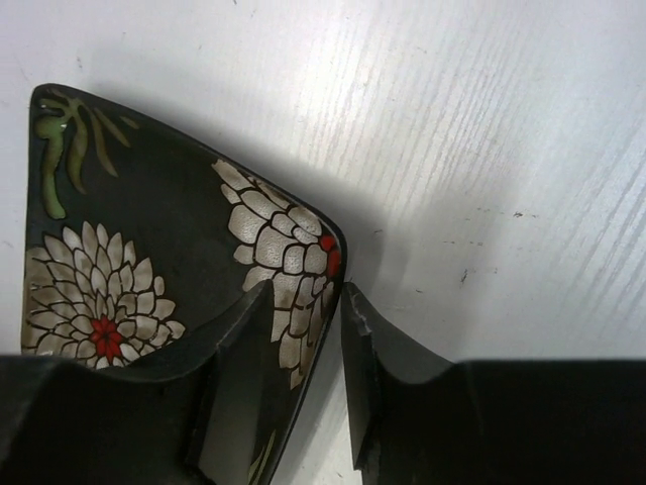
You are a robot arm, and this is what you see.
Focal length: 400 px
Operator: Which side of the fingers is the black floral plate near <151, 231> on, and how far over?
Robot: 0.083 metres left
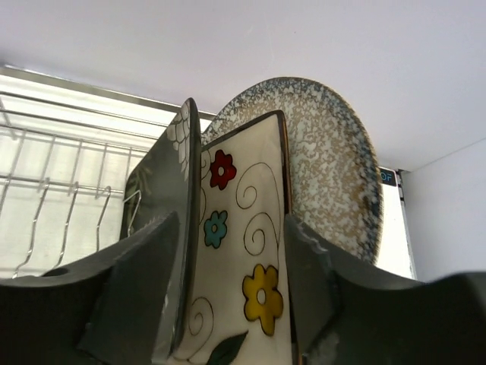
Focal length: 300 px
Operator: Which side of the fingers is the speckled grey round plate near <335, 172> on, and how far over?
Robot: 0.075 metres right
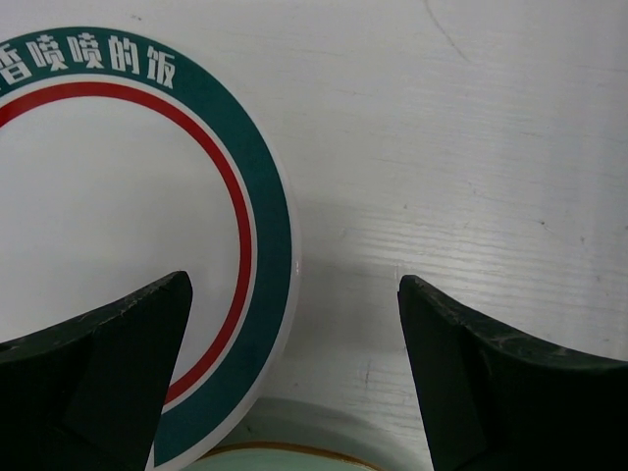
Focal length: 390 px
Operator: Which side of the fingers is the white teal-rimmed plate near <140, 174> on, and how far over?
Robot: 0.074 metres left
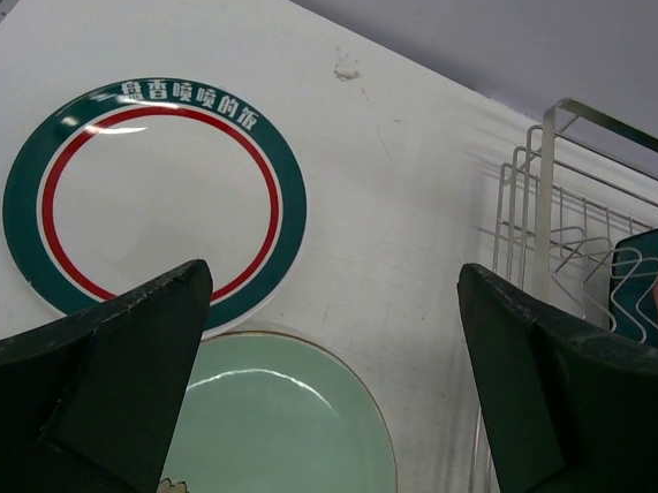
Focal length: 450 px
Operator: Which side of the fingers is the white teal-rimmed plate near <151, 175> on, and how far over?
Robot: 0.143 metres left
